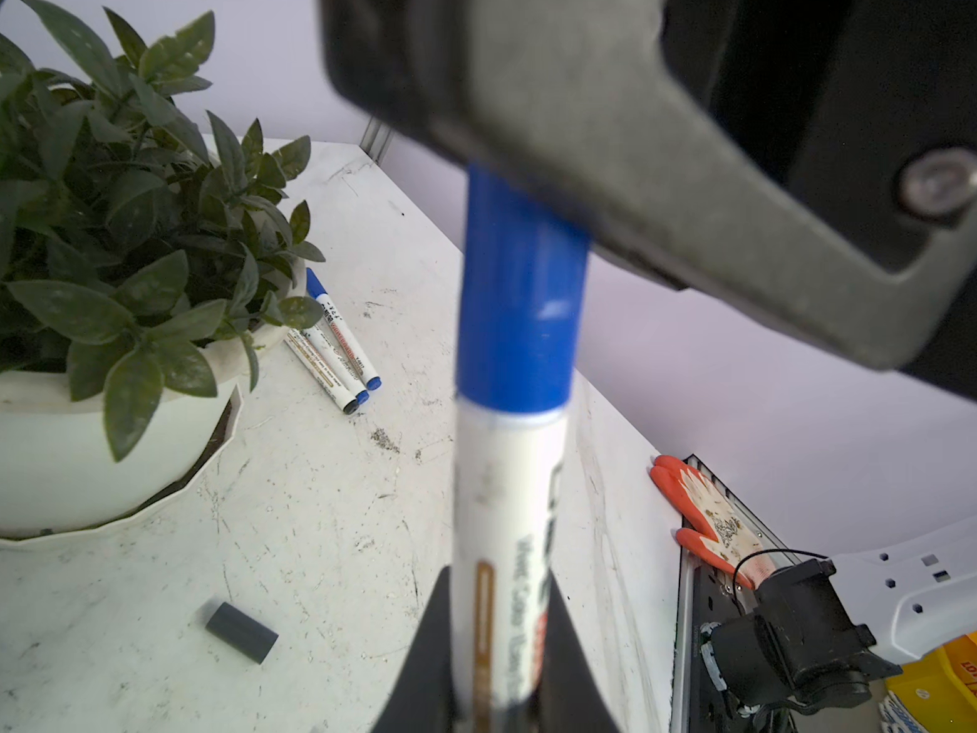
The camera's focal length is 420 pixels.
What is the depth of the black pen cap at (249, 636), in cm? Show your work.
Physical size ≈ 3.4 cm
Edges: (213, 613), (270, 650)
Apparent size = √((270 − 213)² + (650 − 613)²) = 68 px
Distance = focal length × physical size ÷ apparent size = 420 × 3.4 ÷ 68 = 21.0 cm
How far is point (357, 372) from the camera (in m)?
0.379
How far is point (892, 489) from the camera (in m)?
0.597
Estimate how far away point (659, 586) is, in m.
0.447
